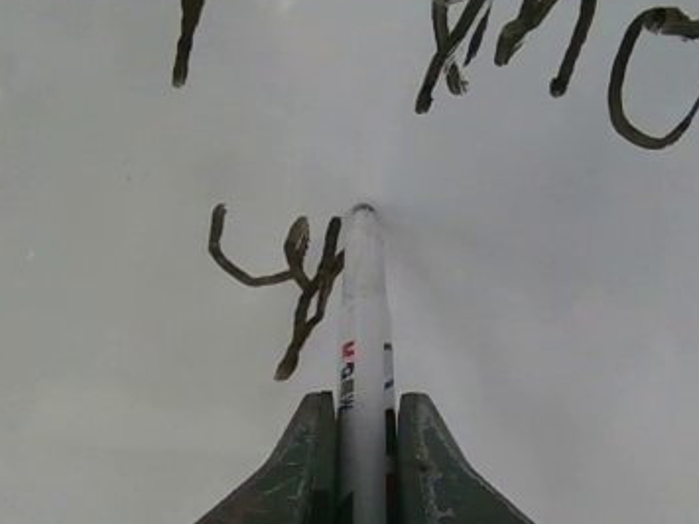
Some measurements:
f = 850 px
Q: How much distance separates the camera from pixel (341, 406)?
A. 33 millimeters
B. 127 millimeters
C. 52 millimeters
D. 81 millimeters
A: B
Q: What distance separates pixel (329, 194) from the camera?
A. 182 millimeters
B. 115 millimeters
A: A
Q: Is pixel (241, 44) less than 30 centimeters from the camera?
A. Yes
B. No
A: A
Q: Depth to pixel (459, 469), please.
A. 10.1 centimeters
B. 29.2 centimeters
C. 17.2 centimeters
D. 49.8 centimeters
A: A
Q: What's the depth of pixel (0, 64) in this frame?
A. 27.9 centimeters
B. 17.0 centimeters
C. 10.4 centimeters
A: B
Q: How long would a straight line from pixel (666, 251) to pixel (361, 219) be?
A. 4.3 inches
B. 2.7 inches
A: B
